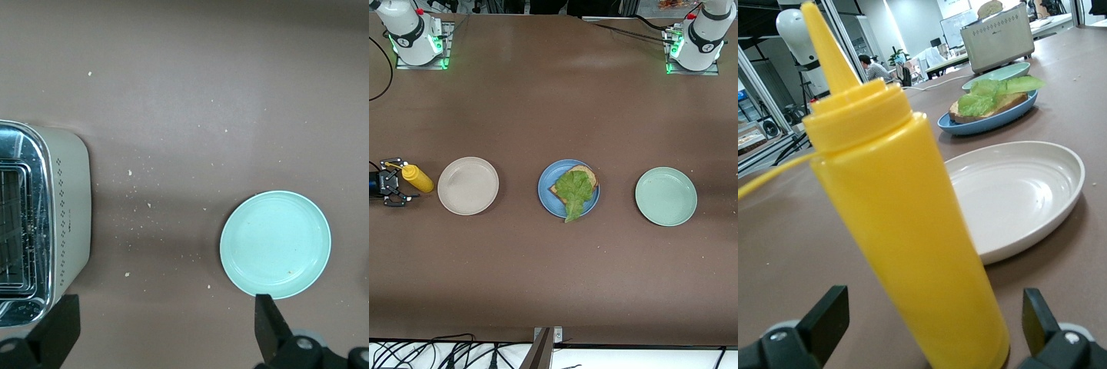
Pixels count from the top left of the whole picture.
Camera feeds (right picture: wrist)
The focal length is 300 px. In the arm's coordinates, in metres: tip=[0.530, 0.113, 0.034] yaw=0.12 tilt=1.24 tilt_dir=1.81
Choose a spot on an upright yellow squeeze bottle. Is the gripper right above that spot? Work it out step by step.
Upright yellow squeeze bottle: pixel (902, 215)
Where the gripper would land: (963, 337)
Error right in the image ≈ 0.016 m (as if seen from straight overhead; perspective puts the point's pixel left of the landing spot)
Error up in the image ≈ -0.031 m (as if seen from straight overhead; perspective puts the point's pixel above the landing spot)
Image right, in the arm's axes = (cos(yaw), sin(yaw)) = (cos(0.12), sin(0.12)) = (0.993, 0.120)
Image up, in the arm's axes = (-sin(yaw), cos(yaw)) = (-0.120, 0.993)
Move = error right × image right + error up × image up = 0.016 × (0.993, 0.120) + (-0.031) × (-0.120, 0.993) = (0.020, -0.029) m
New position = tip + move = (0.530, 0.113) + (0.020, -0.029) = (0.550, 0.084) m
Length of the move = √(0.020² + (-0.029)²) = 0.035 m
Lined up (within 0.02 m)? 0.035 ≥ 0.02, so no
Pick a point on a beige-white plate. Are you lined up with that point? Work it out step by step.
Beige-white plate: pixel (1017, 192)
Where the gripper would land: (963, 337)
Error right in the image ≈ 0.063 m
Error up in the image ≈ 0.138 m
Image right, in the arm's axes = (cos(yaw), sin(yaw)) = (cos(0.12), sin(0.12)) = (0.993, 0.120)
Image up, in the arm's axes = (-sin(yaw), cos(yaw)) = (-0.120, 0.993)
Move = error right × image right + error up × image up = 0.063 × (0.993, 0.120) + 0.138 × (-0.120, 0.993) = (0.046, 0.145) m
New position = tip + move = (0.530, 0.113) + (0.046, 0.145) = (0.576, 0.258) m
Length of the move = √(0.046² + 0.145²) = 0.152 m
Lined up (within 0.02 m)? 0.152 ≥ 0.02, so no
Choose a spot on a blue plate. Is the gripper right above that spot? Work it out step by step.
Blue plate: pixel (980, 124)
Where the gripper would land: (963, 337)
Error right in the image ≈ 0.049 m
Error up in the image ≈ 0.371 m
Image right, in the arm's axes = (cos(yaw), sin(yaw)) = (cos(0.12), sin(0.12)) = (0.993, 0.120)
Image up, in the arm's axes = (-sin(yaw), cos(yaw)) = (-0.120, 0.993)
Move = error right × image right + error up × image up = 0.049 × (0.993, 0.120) + 0.371 × (-0.120, 0.993) = (0.004, 0.374) m
New position = tip + move = (0.530, 0.113) + (0.004, 0.374) = (0.534, 0.487) m
Length of the move = √(0.004² + 0.374²) = 0.374 m
Lined up (within 0.02 m)? 0.374 ≥ 0.02, so no
